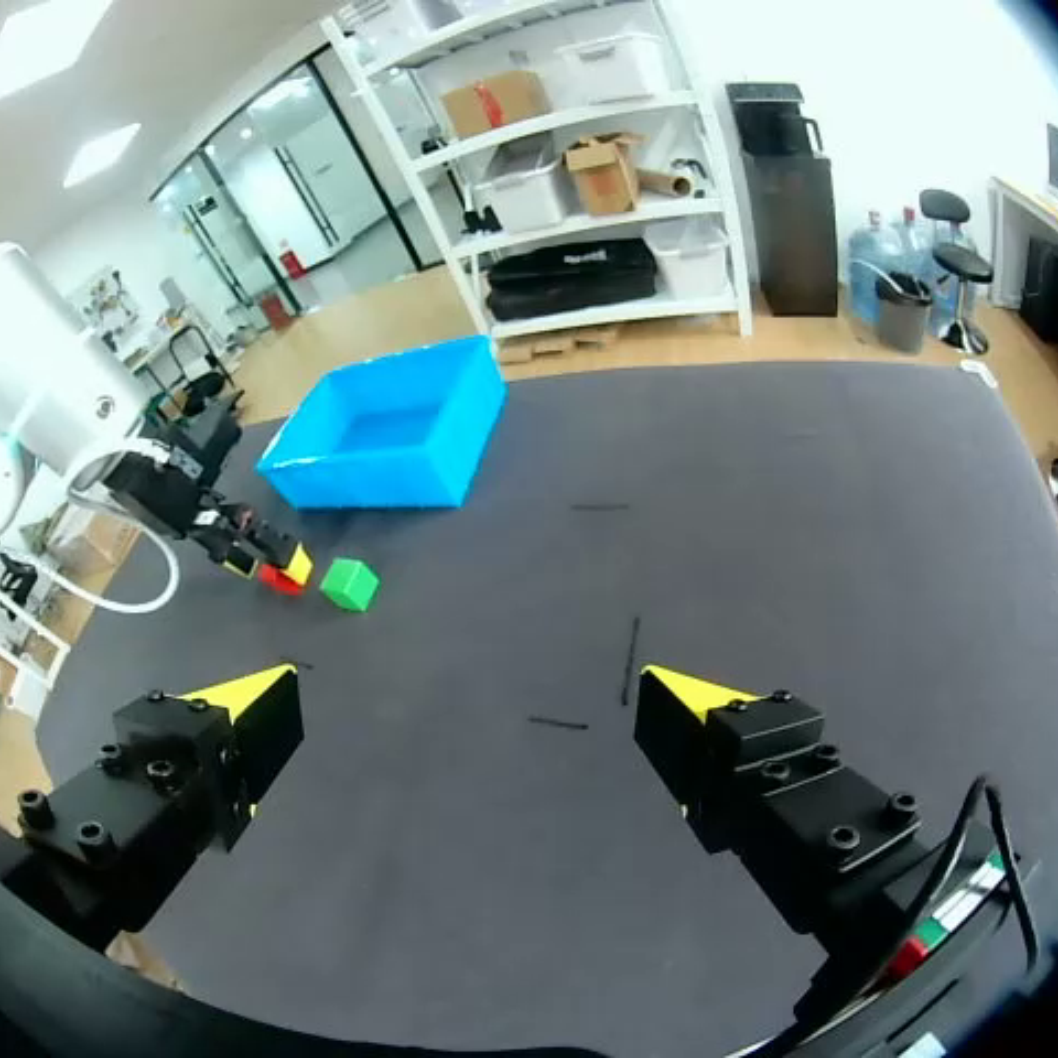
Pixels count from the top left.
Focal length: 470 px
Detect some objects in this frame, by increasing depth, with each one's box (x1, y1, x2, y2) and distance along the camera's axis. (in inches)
- green cube: [320, 558, 379, 613]; 13.9 in
- blue plastic bin: [256, 335, 505, 509]; 20.1 in
- black cabinet: [743, 152, 838, 315]; 43.7 in
- cardboard box: [564, 132, 641, 216]; 46.6 in
- white metal shelf: [454, 194, 721, 260]; 49.6 in
- clear plastic storage box: [644, 218, 730, 298]; 54.6 in
- white metal shelf: [492, 287, 738, 339]; 62.3 in
- black fabric bag: [487, 238, 657, 320]; 67.4 in

